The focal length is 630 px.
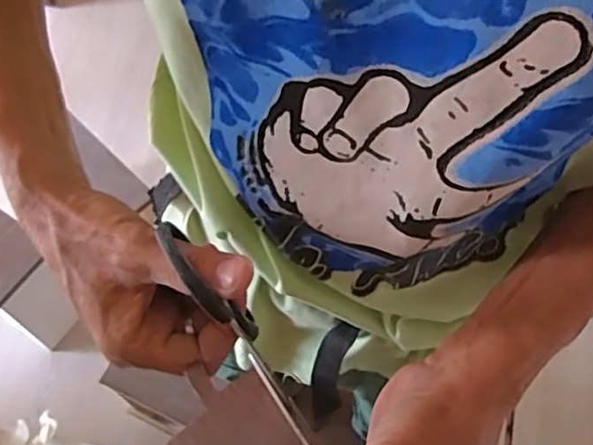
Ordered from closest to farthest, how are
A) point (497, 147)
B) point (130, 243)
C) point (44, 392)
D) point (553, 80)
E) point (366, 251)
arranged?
point (553, 80)
point (497, 147)
point (130, 243)
point (366, 251)
point (44, 392)

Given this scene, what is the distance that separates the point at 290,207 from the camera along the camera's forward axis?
1.067 ft

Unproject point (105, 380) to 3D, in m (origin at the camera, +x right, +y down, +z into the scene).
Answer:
(-0.409, 0.341, 1.323)

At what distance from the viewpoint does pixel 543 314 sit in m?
0.280

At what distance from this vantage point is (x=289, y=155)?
306mm

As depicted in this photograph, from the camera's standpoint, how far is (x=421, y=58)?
23.3 cm

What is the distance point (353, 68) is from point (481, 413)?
14.8 cm

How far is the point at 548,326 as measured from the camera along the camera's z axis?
27.7cm

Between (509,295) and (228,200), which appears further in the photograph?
(228,200)

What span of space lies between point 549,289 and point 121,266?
0.198m

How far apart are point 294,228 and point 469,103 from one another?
0.421 ft

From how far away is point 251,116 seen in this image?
0.981ft

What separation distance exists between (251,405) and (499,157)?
5.91 inches

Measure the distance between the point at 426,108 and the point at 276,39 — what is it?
0.210 ft

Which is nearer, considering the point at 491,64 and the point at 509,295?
the point at 491,64

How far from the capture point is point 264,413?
27.5 centimetres

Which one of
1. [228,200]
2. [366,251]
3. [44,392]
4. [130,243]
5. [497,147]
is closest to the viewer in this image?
[497,147]

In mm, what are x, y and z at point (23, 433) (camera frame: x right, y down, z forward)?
(-424, 328, 950)

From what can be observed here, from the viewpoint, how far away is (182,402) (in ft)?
4.296

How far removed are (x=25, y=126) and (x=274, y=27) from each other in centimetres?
15.4

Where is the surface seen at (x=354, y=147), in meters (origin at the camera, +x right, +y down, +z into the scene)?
(0.026, -0.033, 0.283)

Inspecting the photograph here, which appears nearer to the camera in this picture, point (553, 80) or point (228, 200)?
point (553, 80)

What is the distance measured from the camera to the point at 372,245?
1.058ft
